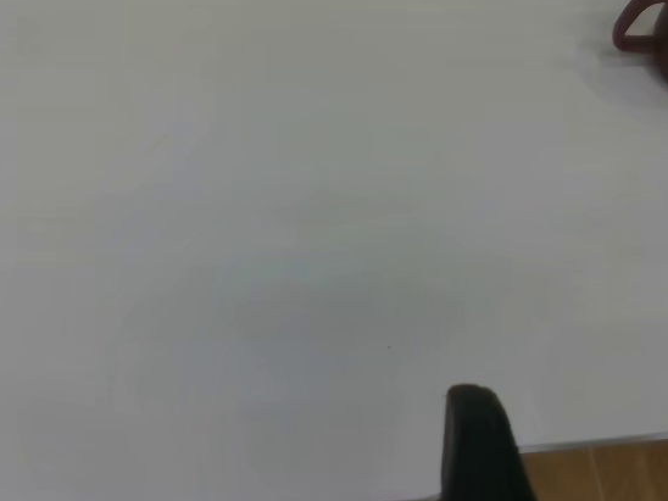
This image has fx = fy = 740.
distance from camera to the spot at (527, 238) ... 48 cm
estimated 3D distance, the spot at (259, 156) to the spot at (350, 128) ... 7 cm
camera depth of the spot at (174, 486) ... 42 cm
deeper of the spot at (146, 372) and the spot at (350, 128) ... the spot at (350, 128)
